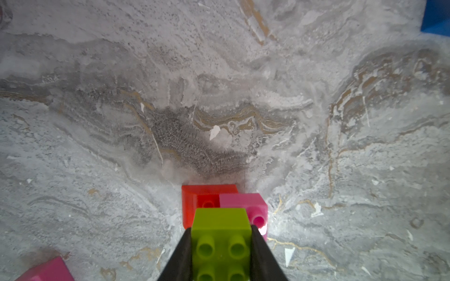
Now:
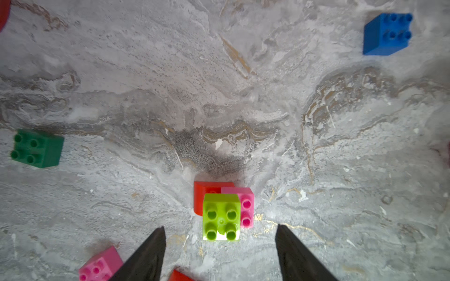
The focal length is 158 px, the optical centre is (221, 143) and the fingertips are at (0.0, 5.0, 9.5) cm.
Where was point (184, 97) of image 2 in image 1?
[171, 60]
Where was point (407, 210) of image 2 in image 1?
[437, 237]
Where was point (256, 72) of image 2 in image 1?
[276, 36]
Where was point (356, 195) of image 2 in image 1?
[382, 215]
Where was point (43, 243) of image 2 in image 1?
out of view
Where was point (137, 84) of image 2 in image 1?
[102, 32]
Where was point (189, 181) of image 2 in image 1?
[171, 179]
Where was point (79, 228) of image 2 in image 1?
[11, 230]
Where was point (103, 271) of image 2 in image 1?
out of view
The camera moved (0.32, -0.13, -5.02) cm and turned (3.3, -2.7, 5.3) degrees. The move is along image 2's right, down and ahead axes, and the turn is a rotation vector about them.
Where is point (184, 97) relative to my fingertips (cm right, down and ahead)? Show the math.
Same point in image 1: (171, 60)
Lens distortion: small
Without the rotation = (171, 60) rotated by (-3.3, 2.7, -5.3) degrees = (174, 77)
Shift in y = 77 - 97 = -20 px
Pixels from centre = 77 - 143 = -66 px
Depth = (focal length × move down - pixels from centre × move ahead) / shift = (158 × (-0.13) - (-66) × (-5.02)) / (-20) = (-20.54 - 331.32) / (-20) = -351.86 / (-20) = 17.6 cm
Right of the camera ≈ -4.1 cm
Down from the camera ≈ -4.9 cm
Offset = (right, down, depth) - fingertips = (-4.1, -4.9, 17.6) - (0.0, 5.0, 9.5) = (-4.1, -9.9, 8.1) cm
Between the fingers? no
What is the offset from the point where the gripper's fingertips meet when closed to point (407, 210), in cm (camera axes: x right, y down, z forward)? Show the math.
Same point in image 1: (437, 237)
Lens distortion: small
Without the rotation = (437, 237) rotated by (-3.3, 2.7, -5.3) degrees = (478, 234)
Shift in x = 478 - 407 = 71 px
Pixels from centre = 478 - 221 = 257 px
Depth = (focal length × move right - pixels from centre × move ahead) / shift = (158 × 0.32 - 257 × (-5.02)) / 71 = (50.56 - (-1290.14)) / 71 = 1340.7 / 71 = 18.9 cm
Right of the camera ≈ 22.5 cm
Down from the camera ≈ 7.5 cm
Offset = (right, down, depth) - fingertips = (22.5, 7.5, 18.9) - (0.0, 5.0, 9.5) = (22.5, 2.5, 9.4) cm
Between the fingers? no
